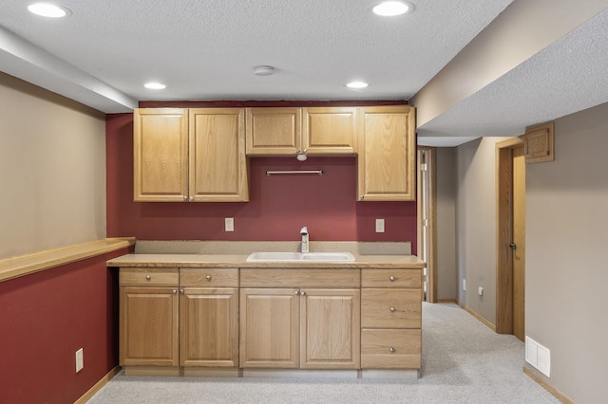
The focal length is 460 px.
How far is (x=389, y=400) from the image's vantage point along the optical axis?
3074 millimetres

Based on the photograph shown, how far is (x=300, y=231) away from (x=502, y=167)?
7.20 ft

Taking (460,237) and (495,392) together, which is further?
(460,237)

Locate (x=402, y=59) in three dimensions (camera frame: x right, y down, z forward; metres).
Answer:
(0.59, -0.85, 2.77)

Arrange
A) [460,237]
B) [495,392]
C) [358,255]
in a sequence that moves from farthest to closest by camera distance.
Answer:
[460,237]
[358,255]
[495,392]

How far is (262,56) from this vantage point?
2719mm

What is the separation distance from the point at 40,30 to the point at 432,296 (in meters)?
5.10

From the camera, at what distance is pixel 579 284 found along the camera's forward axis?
114 inches

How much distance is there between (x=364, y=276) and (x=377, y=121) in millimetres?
1204

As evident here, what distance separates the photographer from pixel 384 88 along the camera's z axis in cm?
352

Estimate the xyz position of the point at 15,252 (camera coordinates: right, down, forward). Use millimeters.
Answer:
(-1722, 303, 2771)

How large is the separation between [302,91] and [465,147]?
274 centimetres

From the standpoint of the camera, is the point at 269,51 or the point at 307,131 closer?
the point at 269,51

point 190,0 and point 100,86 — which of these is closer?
point 190,0

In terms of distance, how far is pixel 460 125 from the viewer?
3.56 m

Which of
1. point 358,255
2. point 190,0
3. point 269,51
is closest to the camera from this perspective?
point 190,0

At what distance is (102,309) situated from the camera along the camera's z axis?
333 centimetres

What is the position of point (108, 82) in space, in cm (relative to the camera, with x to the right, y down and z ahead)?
(-140, -85, 332)

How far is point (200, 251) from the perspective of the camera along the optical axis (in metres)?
3.93

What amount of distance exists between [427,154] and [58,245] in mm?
4390

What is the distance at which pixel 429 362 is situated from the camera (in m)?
3.78

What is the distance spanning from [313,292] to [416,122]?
1.57 m

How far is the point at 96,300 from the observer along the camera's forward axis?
10.7ft
